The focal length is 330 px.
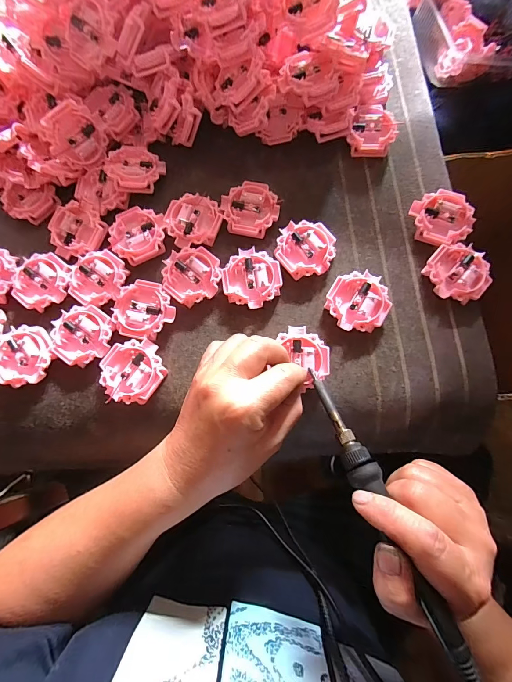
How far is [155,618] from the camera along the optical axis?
0.253 meters

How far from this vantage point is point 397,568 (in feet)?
0.614

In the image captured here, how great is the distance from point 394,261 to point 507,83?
542 millimetres

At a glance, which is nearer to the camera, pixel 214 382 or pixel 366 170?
pixel 214 382

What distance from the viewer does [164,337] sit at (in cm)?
29.7

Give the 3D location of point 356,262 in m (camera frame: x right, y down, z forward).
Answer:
(0.095, -0.074, 0.307)

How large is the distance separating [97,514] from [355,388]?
0.227 m

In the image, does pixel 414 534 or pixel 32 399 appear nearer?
pixel 414 534

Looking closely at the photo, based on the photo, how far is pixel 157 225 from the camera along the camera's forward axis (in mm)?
308

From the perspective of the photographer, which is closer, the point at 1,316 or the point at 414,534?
the point at 414,534

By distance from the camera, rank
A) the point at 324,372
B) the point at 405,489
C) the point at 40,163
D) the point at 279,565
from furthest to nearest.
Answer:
the point at 279,565 > the point at 40,163 > the point at 324,372 > the point at 405,489

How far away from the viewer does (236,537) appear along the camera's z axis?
0.396 m

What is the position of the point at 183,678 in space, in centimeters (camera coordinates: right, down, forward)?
(-4.6, 21.4, 20.8)

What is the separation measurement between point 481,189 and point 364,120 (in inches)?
24.16

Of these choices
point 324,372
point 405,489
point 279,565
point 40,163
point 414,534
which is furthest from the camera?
point 279,565

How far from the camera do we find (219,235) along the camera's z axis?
31.7cm

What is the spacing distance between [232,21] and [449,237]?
0.861 feet

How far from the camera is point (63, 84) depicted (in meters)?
0.306

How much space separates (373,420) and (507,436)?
34.00 inches

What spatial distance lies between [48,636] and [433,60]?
887mm

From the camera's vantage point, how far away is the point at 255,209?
1.014 ft

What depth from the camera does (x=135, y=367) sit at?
279mm

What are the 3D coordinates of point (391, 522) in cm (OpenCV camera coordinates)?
(7.9, 10.5, 19.0)
